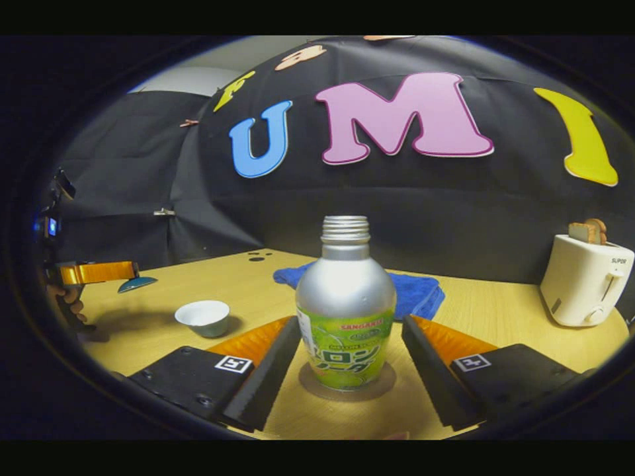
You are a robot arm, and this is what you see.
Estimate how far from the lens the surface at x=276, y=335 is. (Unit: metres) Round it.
0.11
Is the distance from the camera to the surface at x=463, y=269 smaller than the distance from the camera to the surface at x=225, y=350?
no
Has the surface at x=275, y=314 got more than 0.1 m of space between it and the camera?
yes
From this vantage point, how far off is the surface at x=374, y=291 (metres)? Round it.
0.10
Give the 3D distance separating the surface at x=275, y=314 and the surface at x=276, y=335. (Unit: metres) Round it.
0.18
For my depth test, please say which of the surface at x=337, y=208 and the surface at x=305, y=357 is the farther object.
surface at x=337, y=208
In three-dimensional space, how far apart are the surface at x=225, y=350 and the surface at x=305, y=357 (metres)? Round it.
0.12
